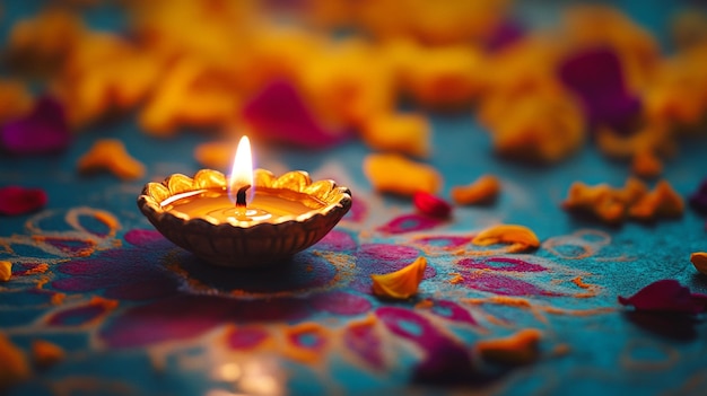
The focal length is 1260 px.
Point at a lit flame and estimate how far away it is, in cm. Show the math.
Position in the image: (242, 169)
Edges: (234, 202), (246, 137)
Span in the image = sqrt((246 - 234)^2 + (202 - 137)^2) = 66 px
Physical span: about 2.3 cm
Depth = focal length * physical span / span in the image = 1260 * 2.3 / 66 = 43.9 cm
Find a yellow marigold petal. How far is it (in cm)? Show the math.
Position in the image: (400, 175)
Edges: (364, 167), (441, 183)
Span in the image = sqrt((441 - 364)^2 + (183 - 167)^2) = 79 px
Physical span: about 3.3 cm
Depth = focal length * physical span / span in the image = 1260 * 3.3 / 79 = 52.6 cm
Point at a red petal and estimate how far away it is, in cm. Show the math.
Position in the image: (666, 298)
Edges: (619, 296), (706, 300)
Span in the image = sqrt((706 - 619)^2 + (300 - 296)^2) = 87 px
Physical span: about 2.8 cm
Depth = focal length * physical span / span in the image = 1260 * 2.8 / 87 = 40.6 cm
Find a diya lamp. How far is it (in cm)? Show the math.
Position in the image: (244, 211)
Edges: (140, 209), (346, 211)
Span in the image = sqrt((346 - 140)^2 + (211 - 209)^2) = 206 px
Physical span: about 6.9 cm
Depth = focal length * physical span / span in the image = 1260 * 6.9 / 206 = 42.2 cm
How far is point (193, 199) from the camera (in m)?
0.441
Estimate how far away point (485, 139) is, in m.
0.610
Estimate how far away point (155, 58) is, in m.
0.659
